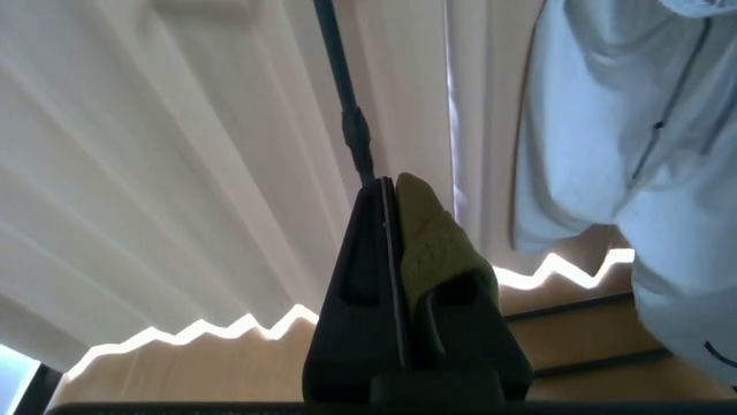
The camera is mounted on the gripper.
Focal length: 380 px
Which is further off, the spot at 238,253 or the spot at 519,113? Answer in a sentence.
From the camera's viewpoint, the farther of the spot at 238,253 and the spot at 519,113 is the spot at 238,253.
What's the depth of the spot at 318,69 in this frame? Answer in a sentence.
The spot at 318,69 appears at a camera distance of 58.5 cm.
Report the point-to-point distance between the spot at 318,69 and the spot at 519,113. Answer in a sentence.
distance from the spot at 318,69 to the spot at 519,113 is roughly 37.7 cm
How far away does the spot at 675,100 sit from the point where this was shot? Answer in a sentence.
From the lens, the spot at 675,100 is about 47.3 cm away.
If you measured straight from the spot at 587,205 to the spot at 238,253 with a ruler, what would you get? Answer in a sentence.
Going straight from the spot at 587,205 to the spot at 238,253 covers 78.0 cm.
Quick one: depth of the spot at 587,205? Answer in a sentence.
The spot at 587,205 has a depth from the camera of 61.8 cm.
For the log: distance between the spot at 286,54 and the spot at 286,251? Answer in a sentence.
Between the spot at 286,54 and the spot at 286,251, the distance is 50.7 cm.
